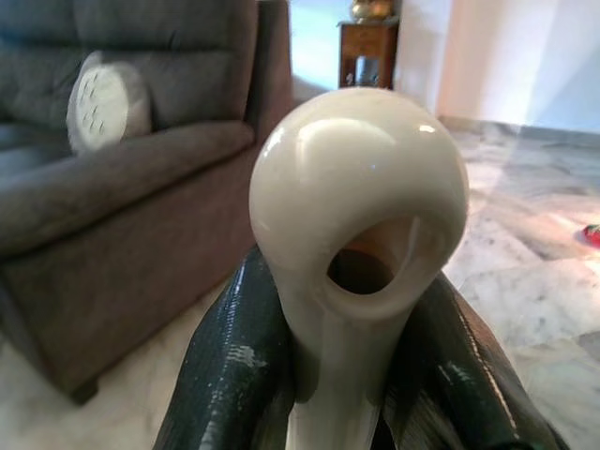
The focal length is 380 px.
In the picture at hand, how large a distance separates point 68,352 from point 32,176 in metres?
0.385

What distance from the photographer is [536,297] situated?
46.64 inches

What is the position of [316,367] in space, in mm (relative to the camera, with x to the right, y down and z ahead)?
(2, 25, 66)

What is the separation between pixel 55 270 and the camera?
0.801m

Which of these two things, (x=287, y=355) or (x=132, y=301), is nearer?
(x=287, y=355)

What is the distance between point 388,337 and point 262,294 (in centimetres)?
2.2

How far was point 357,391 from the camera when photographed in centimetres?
7.0

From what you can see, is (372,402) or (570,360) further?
(570,360)

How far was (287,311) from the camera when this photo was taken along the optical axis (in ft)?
0.198

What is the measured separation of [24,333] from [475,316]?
98.3 cm

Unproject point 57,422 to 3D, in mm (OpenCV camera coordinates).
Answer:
(-559, 454, 864)

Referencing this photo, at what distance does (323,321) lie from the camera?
0.189 feet

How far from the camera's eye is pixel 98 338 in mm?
836

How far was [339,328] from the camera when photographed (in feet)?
0.191

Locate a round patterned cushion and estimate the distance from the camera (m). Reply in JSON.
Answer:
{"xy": [104, 102], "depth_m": 0.978}

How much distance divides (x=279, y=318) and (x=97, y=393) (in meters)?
1.067

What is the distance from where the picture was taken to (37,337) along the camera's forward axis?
0.795 m

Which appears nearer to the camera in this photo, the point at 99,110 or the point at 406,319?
the point at 406,319
